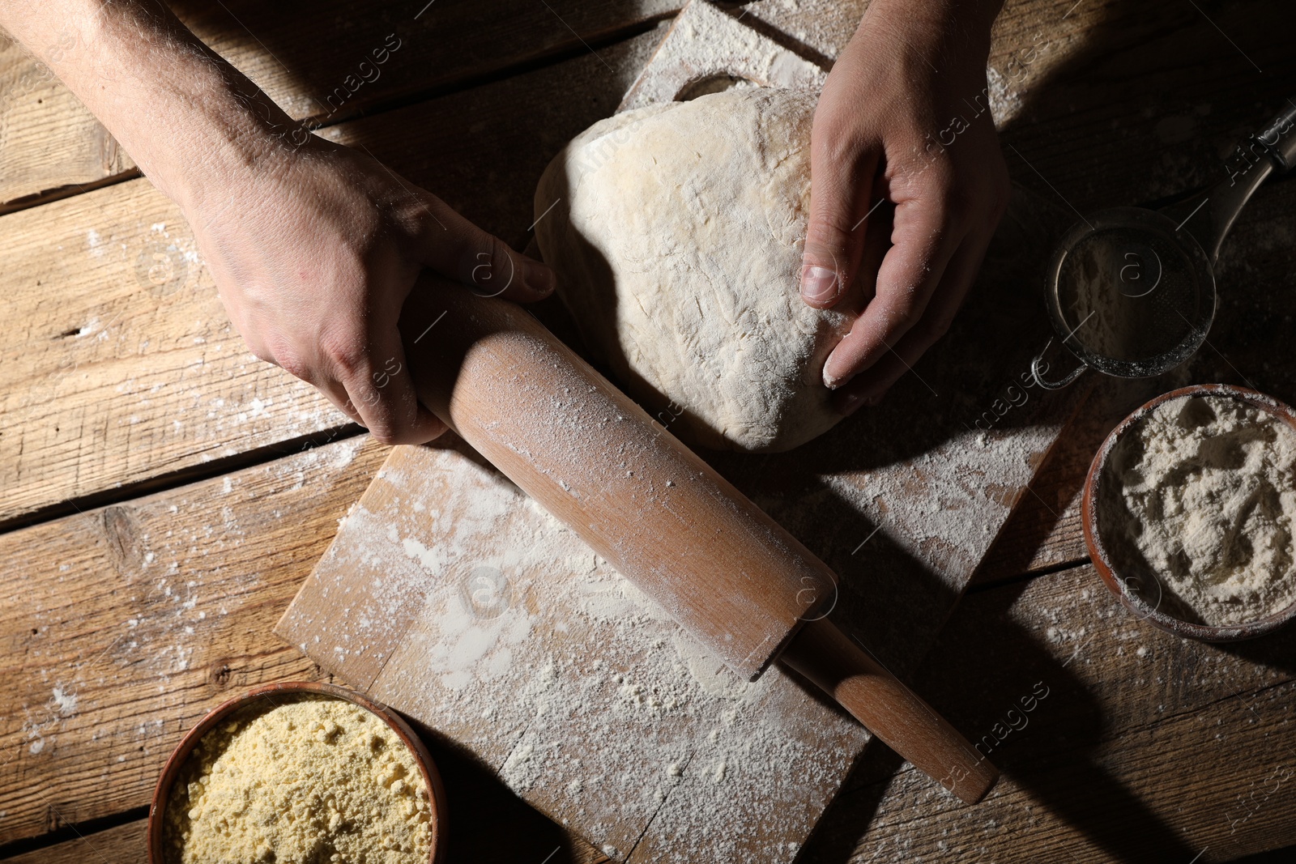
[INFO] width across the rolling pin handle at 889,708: 2.2 centimetres
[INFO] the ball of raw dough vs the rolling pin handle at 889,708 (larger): The ball of raw dough
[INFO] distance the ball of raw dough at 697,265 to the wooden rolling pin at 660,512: 10.1 centimetres
